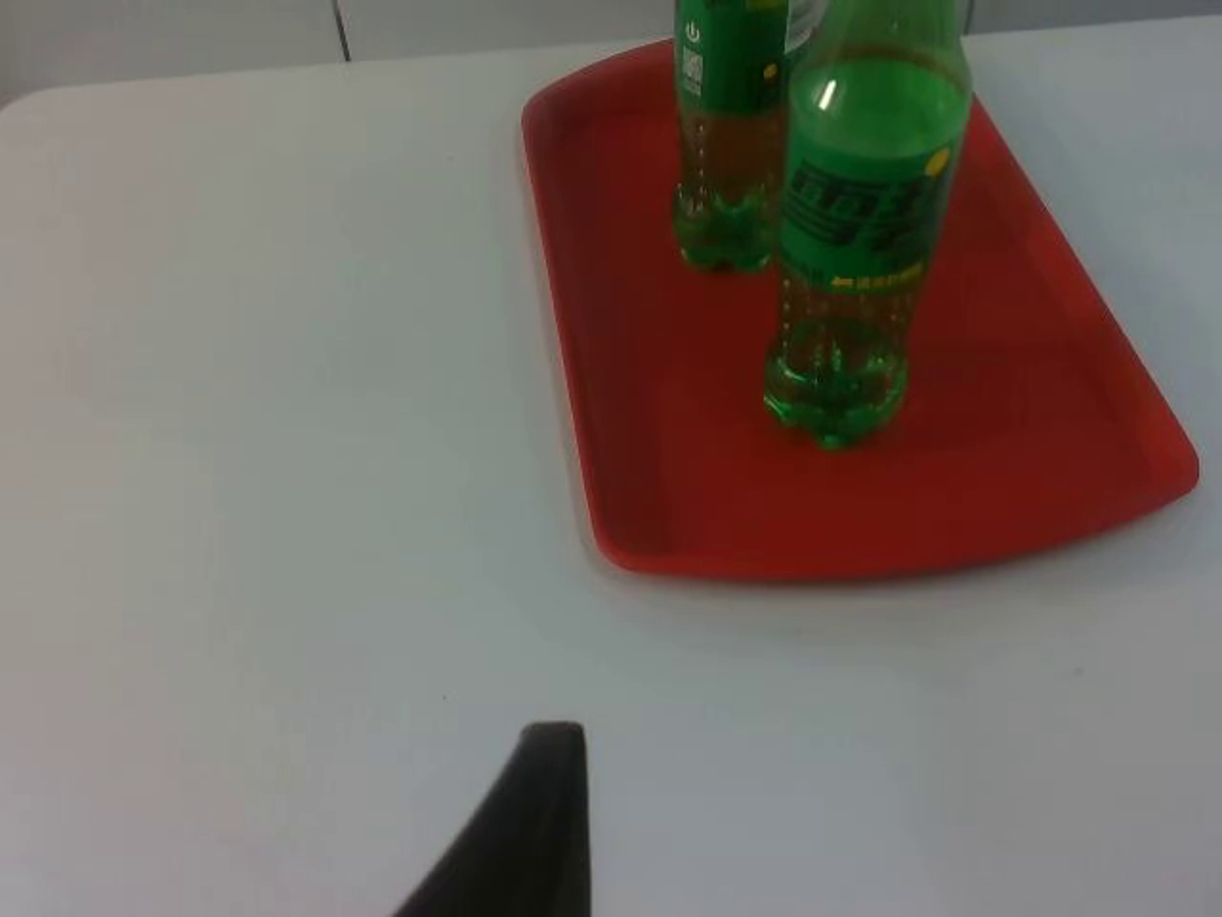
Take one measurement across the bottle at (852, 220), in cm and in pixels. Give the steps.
Physical span ≈ 5.8 cm
Edge pixels: (781, 215), (940, 228)
Span in pixels = √((940 − 781)² + (228 − 215)²) = 160 px
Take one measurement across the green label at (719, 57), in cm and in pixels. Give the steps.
Physical span ≈ 4.6 cm
Edge pixels: (676, 57), (783, 57)
Span in pixels = 783 − 676 = 107 px
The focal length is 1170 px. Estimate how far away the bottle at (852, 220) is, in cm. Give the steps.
Distance from the camera = focal length × physical span / span in pixels = 1170 × 5.8 / 160 = 42.4 cm
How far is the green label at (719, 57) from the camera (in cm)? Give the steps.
Distance from the camera = focal length × physical span / span in pixels = 1170 × 4.6 / 107 = 50.3 cm
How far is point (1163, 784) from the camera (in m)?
0.415
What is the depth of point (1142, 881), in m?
0.393
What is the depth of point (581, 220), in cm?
61.8
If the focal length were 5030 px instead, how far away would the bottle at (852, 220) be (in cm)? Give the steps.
Distance from the camera = focal length × physical span / span in pixels = 5030 × 5.8 / 160 = 182.3 cm
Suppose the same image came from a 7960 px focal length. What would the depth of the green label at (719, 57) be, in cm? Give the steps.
Distance from the camera = focal length × physical span / span in pixels = 7960 × 4.6 / 107 = 342.2 cm
